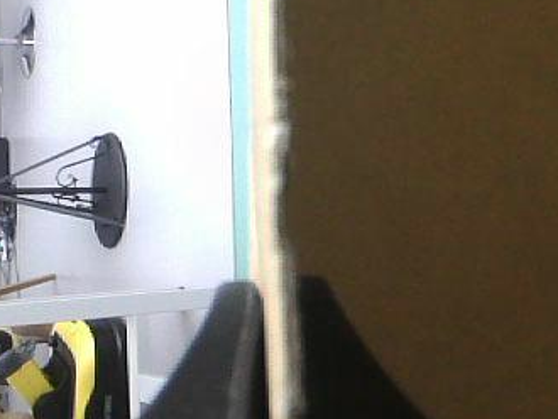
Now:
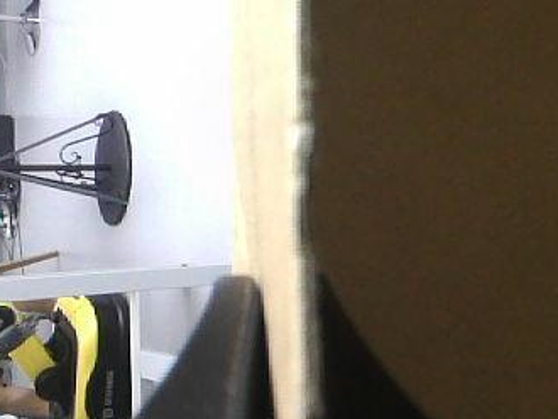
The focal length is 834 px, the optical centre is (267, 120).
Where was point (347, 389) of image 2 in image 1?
on the gripper
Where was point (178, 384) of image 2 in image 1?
on the gripper
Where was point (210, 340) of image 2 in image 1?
on the gripper
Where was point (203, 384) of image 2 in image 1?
on the gripper
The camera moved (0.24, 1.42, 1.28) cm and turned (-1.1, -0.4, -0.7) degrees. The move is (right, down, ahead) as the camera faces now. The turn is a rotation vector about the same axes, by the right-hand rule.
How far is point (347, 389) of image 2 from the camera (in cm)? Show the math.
Match in image 1: it moves with the camera, so can't triangulate
Estimated depth ~ 8.5 cm
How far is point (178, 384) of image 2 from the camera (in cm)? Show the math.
Match in image 1: it moves with the camera, so can't triangulate
Estimated depth ~ 8.8 cm
